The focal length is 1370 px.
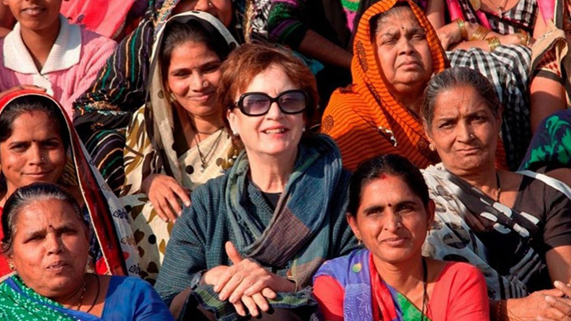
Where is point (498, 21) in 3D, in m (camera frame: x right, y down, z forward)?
(1.11, -0.73, 7.14)

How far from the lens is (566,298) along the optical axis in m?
4.90

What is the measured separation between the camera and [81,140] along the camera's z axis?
6238 millimetres

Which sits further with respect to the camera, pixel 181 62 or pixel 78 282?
pixel 181 62

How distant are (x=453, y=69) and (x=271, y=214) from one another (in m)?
0.98

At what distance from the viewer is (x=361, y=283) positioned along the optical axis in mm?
4867

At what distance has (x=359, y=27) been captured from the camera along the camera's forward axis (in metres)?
6.47

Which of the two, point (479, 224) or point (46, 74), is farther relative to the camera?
point (46, 74)

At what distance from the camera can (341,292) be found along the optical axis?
4891mm

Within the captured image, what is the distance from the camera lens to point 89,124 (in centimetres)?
631

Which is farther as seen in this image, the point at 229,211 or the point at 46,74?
the point at 46,74

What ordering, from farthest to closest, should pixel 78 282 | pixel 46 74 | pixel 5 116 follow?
pixel 46 74, pixel 5 116, pixel 78 282

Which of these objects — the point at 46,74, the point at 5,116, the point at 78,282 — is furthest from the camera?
the point at 46,74

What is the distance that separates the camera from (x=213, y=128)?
20.2 ft

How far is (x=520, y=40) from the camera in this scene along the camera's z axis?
692 centimetres

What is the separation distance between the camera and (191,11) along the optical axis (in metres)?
6.25

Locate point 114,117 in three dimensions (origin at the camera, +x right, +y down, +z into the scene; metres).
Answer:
(-0.79, -0.20, 6.32)

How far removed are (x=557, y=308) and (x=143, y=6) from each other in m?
3.30

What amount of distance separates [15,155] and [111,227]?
1.61ft

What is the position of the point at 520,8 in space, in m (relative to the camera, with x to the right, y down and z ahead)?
(1.22, -0.79, 7.12)

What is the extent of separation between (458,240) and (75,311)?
4.96 ft

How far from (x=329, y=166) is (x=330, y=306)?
69cm

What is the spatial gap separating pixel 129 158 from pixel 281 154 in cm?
104
